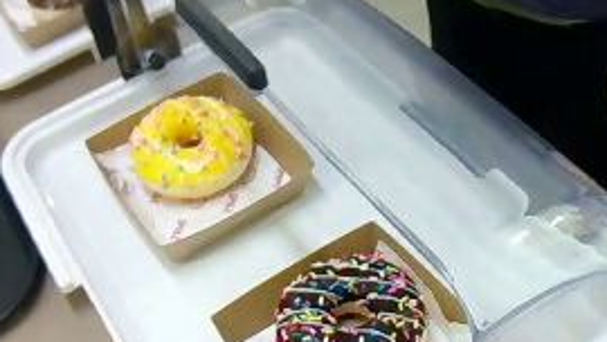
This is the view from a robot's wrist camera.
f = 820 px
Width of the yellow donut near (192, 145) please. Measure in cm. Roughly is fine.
9cm.
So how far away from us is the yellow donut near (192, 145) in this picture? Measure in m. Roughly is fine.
0.61m.
